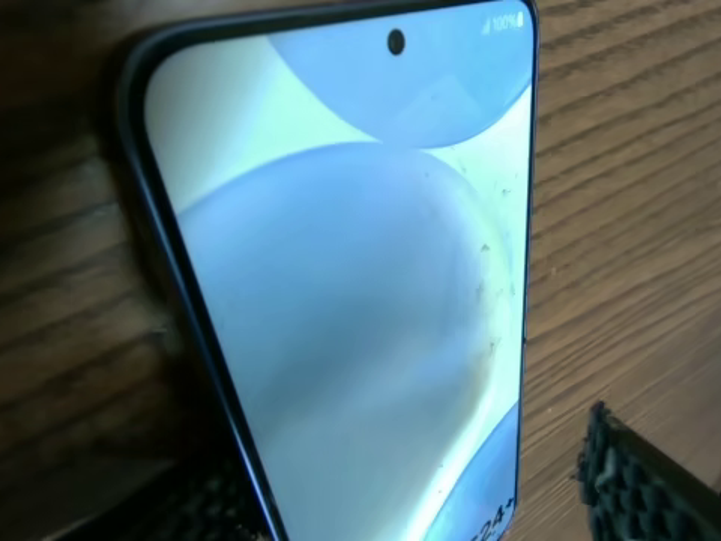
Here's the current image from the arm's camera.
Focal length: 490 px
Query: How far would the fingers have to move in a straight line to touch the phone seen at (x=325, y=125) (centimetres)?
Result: 6.1 centimetres
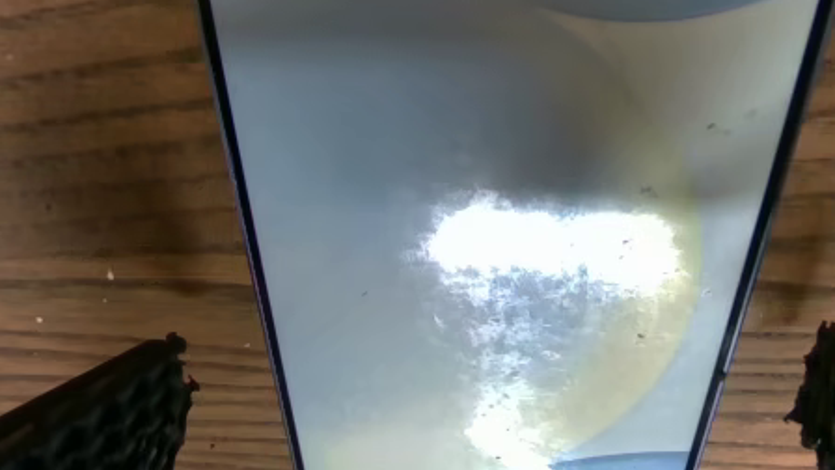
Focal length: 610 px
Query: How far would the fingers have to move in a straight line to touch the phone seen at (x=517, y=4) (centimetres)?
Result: 5.8 centimetres
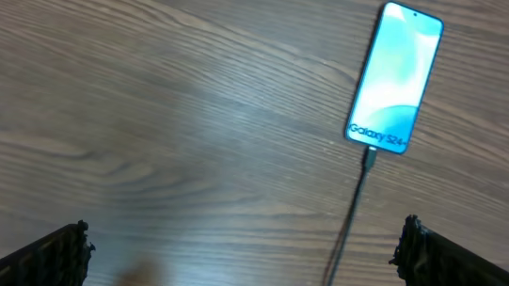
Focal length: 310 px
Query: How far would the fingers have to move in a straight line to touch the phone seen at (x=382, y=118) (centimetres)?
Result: 29.7 centimetres
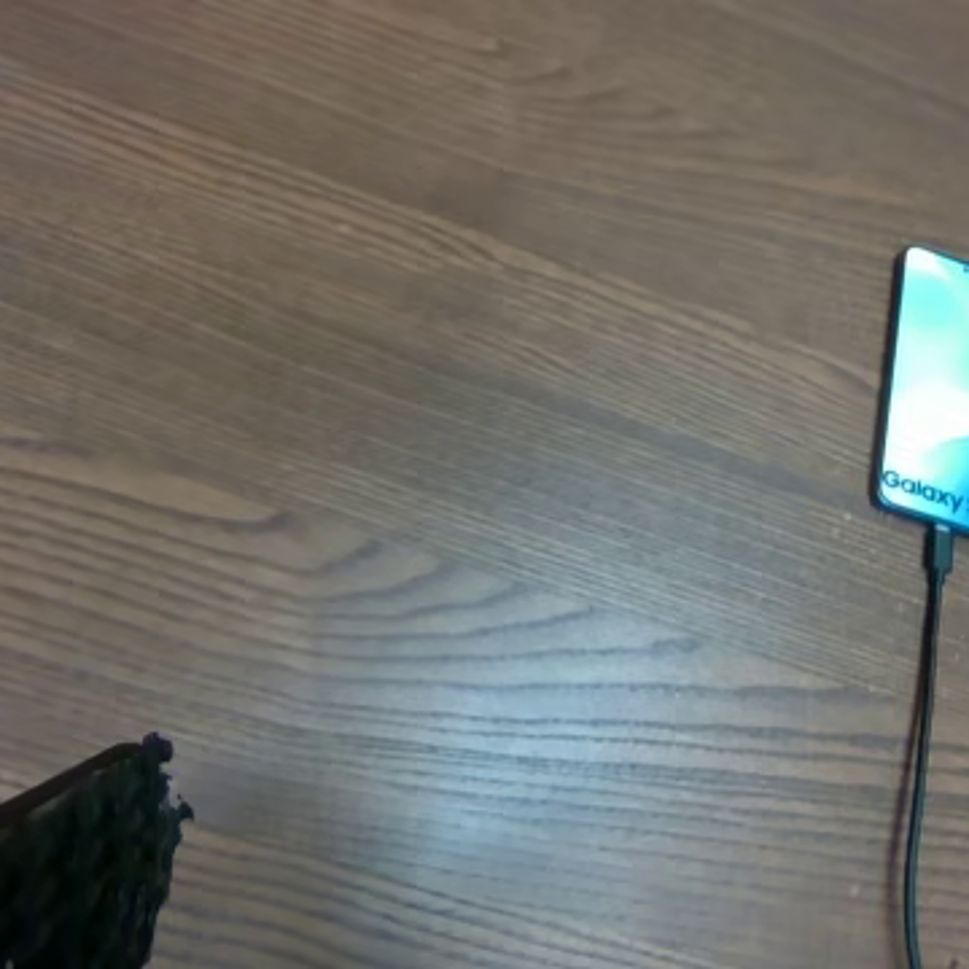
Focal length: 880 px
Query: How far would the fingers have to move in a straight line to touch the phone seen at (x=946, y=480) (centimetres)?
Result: 37.5 centimetres
